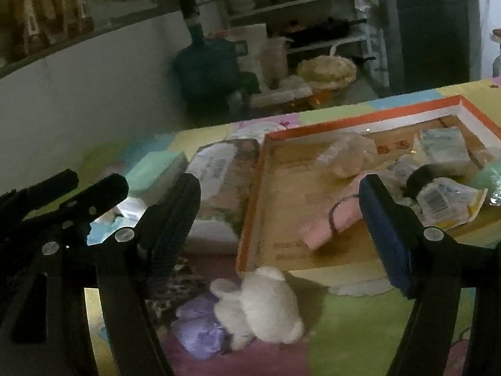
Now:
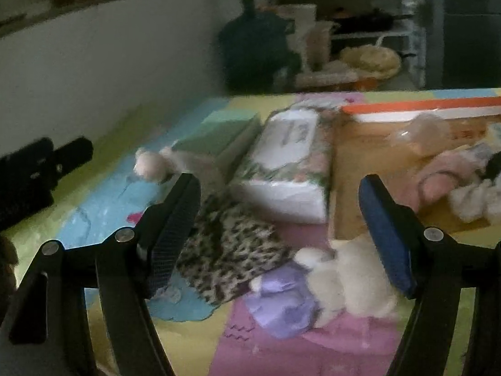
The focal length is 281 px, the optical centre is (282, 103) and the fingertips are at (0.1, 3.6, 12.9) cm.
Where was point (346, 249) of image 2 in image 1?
[249, 279]
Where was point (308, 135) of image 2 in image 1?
[222, 170]
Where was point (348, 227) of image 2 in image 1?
[265, 256]
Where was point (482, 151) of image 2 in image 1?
[402, 168]
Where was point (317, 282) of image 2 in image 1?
[221, 311]
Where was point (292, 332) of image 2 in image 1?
[209, 355]
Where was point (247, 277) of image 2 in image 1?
[167, 306]
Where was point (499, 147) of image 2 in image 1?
[424, 161]
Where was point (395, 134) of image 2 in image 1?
[318, 157]
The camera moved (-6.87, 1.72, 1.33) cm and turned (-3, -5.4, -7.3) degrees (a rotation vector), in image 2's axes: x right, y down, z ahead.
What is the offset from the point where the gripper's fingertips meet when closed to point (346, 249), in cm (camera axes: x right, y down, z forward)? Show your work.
In image 1: (249, 279)
Lens distortion: too large to triangulate
Estimated depth ≈ 17.1 cm
Right of the camera ≈ 4.4 cm
Down from the camera ≈ 10.0 cm
Offset = (right, down, depth) − fingertips = (4.4, 10.0, 17.1) − (0.1, 3.6, 12.9) = (4.3, 6.4, 4.2) cm
Between the fingers? no
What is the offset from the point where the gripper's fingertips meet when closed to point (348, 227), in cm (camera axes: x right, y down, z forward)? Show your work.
In image 1: (265, 256)
Lens distortion: too large to triangulate
Estimated depth ≈ 22.7 cm
Right of the camera ≈ 5.9 cm
Down from the camera ≈ 11.0 cm
Offset = (right, down, depth) − fingertips = (5.9, 11.0, 22.7) − (0.1, 3.6, 12.9) = (5.8, 7.4, 9.8) cm
Between the fingers? no
